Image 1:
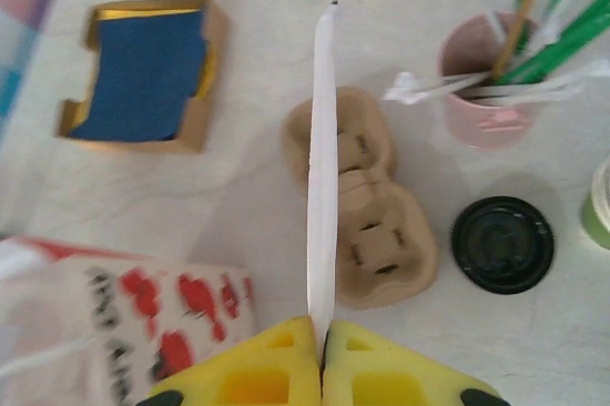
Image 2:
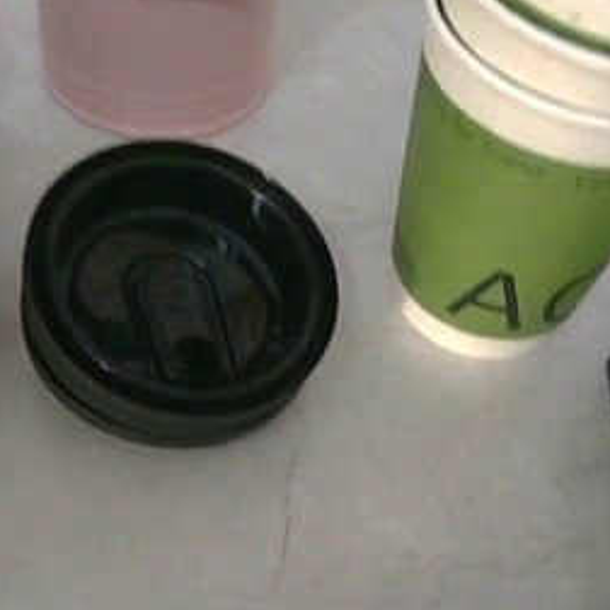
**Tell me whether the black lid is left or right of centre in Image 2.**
left

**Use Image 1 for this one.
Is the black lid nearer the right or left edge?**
right

